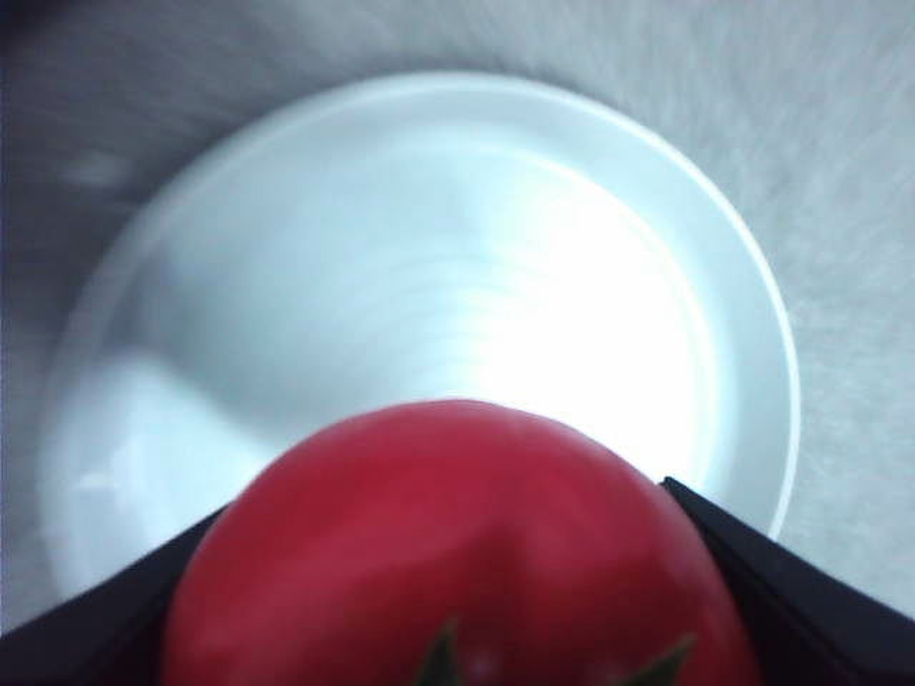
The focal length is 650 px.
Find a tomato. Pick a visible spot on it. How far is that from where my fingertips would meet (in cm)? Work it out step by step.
Where the fingertips would meet: pixel (473, 499), depth: about 12.3 cm
Tomato: pixel (421, 515), depth: about 6.9 cm
Forward = object depth - fingertip depth = 6.9 - 12.3 = -5.4 cm
Right of the fingertips: about -0.6 cm
Down from the fingertips: about -1.1 cm
Distance = sqrt(forward^2 + right^2 + down^2) = sqrt((-5.4)^2 + (-0.6)^2 + (-1.1)^2) = 5.5 cm
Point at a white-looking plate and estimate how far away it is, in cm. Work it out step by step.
Location: (415, 236)
Edge pixels: (62, 349), (775, 288)
Size in the image = sqrt((775 - 62)^2 + (349 - 288)^2) = 716 px
True size: about 18.3 cm
Distance = focal length * true size / size in the image = 650 * 18.3 / 716 = 16.6 cm
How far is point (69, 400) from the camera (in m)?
0.162
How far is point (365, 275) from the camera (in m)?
0.167
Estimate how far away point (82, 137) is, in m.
0.154
